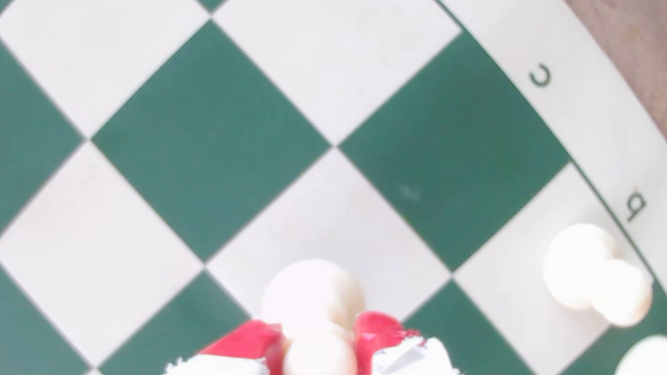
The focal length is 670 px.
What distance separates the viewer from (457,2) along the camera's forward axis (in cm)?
13.3

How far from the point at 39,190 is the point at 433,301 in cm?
9.0

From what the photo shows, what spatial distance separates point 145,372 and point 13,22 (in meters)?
0.09

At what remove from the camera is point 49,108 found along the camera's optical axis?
13.4 centimetres

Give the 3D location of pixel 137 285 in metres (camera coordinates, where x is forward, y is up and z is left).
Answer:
(0.139, -0.021, 0.042)

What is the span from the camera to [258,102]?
5.30 inches

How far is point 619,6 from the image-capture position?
134 mm

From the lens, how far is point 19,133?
0.13 m

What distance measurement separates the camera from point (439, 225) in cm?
13.8

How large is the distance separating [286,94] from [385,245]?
3.7 cm

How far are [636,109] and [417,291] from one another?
0.214 feet

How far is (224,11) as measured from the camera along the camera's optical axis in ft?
0.43

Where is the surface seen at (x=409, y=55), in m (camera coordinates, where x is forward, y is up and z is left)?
(0.134, 0.027, -0.016)

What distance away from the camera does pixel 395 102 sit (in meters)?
0.14

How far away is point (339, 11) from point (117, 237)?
0.220 ft

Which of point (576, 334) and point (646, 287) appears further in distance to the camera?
point (576, 334)

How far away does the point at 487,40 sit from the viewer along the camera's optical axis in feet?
0.44

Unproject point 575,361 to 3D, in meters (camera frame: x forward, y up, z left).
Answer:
(0.143, -0.041, -0.058)

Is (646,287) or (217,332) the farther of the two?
(217,332)

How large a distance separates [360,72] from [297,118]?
16 mm
